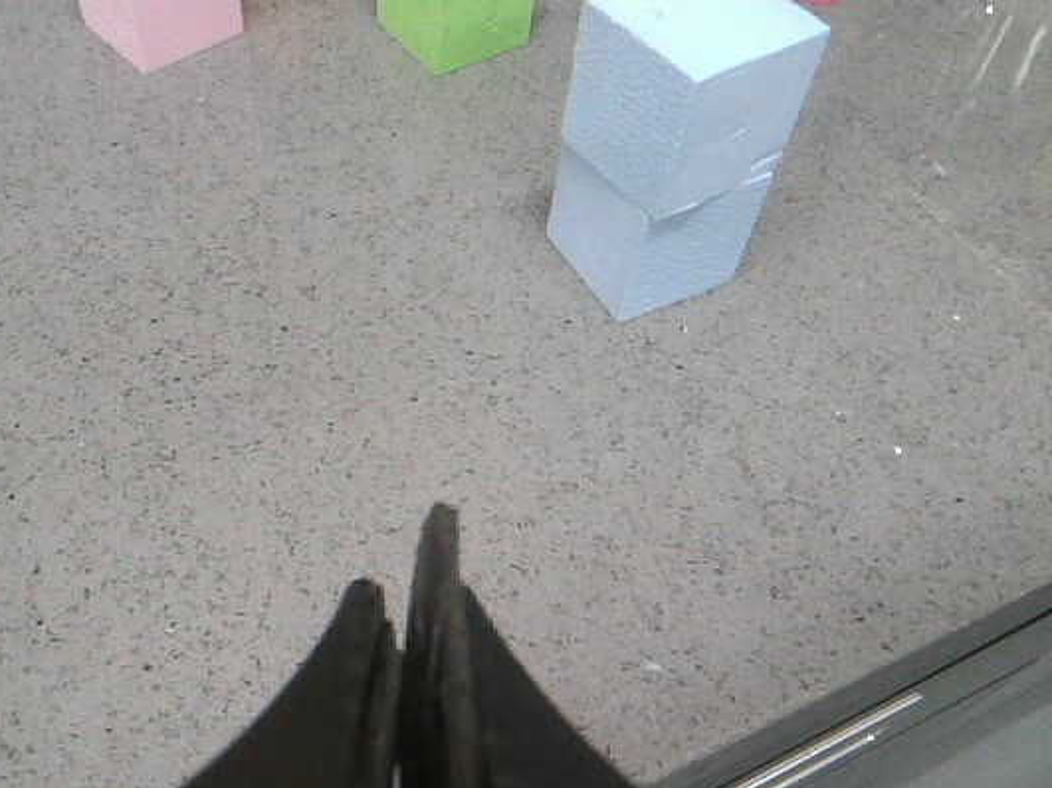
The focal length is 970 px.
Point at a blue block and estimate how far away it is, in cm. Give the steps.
Position in the image: (688, 90)
Edge pixels: (567, 108), (799, 108)
Span in the image = 799 − 567 = 232 px
Real span ≈ 8.2 cm
Depth = focal length × real span ÷ span in the image = 970 × 8.2 ÷ 232 = 34.3 cm
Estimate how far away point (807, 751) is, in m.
0.309
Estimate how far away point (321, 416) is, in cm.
37.6
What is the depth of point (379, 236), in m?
0.436
